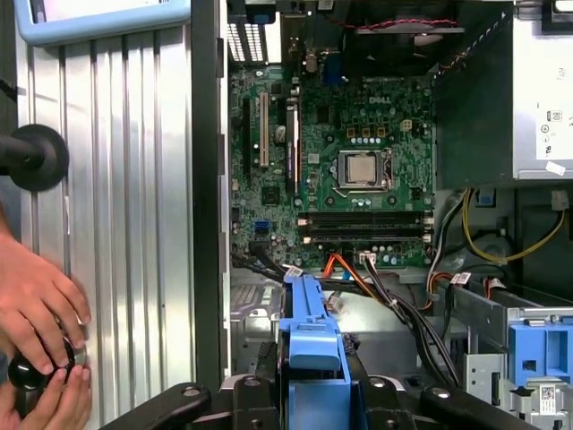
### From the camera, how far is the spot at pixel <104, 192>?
44.4 centimeters

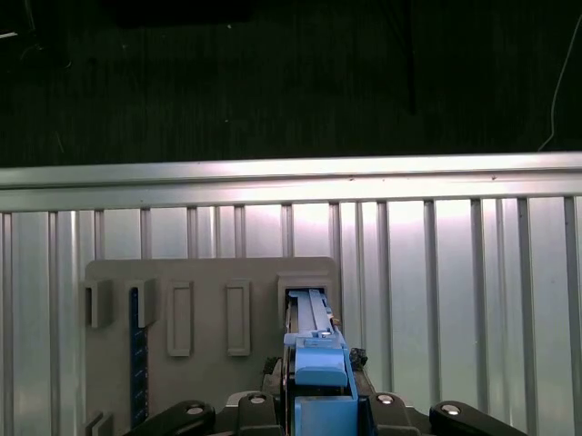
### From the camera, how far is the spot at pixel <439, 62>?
113.9 centimeters

